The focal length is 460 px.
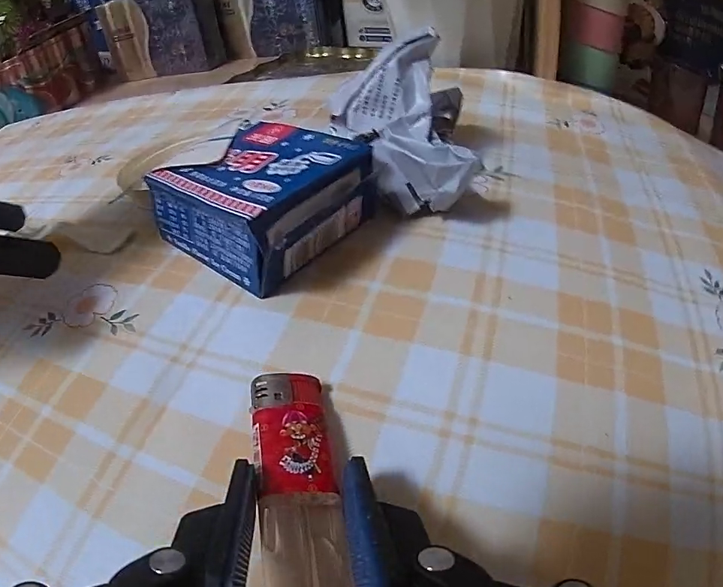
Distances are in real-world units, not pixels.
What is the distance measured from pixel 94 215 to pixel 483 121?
28.9 cm

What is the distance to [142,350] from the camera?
0.173 metres

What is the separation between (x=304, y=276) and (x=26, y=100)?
725 mm

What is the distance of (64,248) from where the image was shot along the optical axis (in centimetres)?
23.9

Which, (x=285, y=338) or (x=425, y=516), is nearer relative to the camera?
(x=425, y=516)

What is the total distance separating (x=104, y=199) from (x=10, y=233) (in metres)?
0.074

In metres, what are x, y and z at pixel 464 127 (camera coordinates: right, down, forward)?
(0.079, -0.125, 0.326)

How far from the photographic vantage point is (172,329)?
182 mm

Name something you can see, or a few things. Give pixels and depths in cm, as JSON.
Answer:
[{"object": "carton", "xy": [267, 202], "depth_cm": 17.7}, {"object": "checked tablecloth", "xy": [560, 368], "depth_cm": 16.1}, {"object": "flower basket", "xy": [27, 82], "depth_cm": 56.0}]

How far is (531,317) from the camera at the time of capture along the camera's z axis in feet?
0.594

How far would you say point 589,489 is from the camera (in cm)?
12.5

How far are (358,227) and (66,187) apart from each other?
248 mm

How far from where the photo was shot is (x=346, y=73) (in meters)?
0.441

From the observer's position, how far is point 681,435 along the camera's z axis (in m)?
0.136

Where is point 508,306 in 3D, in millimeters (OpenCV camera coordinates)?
(61, 4, 185)

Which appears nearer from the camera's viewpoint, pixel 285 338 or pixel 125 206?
pixel 285 338

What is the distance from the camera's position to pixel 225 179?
0.654 feet

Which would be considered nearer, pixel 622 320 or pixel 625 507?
pixel 625 507
